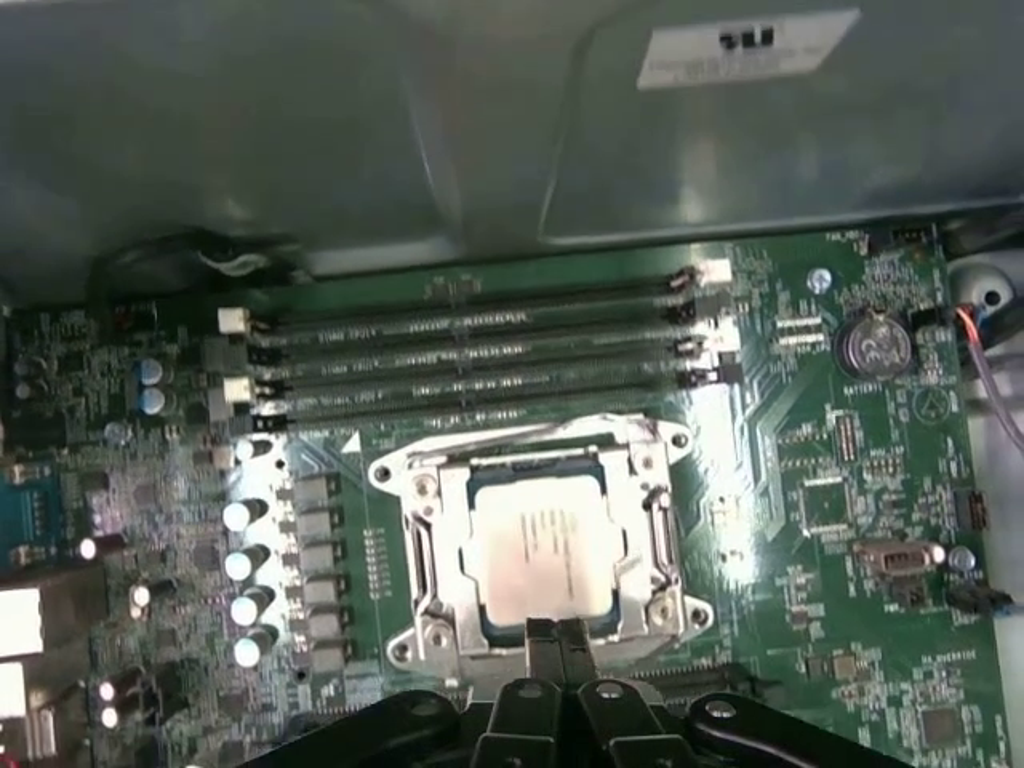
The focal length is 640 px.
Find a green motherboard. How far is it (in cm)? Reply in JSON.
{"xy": [794, 360], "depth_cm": 20.4}
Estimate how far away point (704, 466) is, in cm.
20.2
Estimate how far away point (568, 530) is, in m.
0.192
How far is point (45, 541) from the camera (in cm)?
19.2
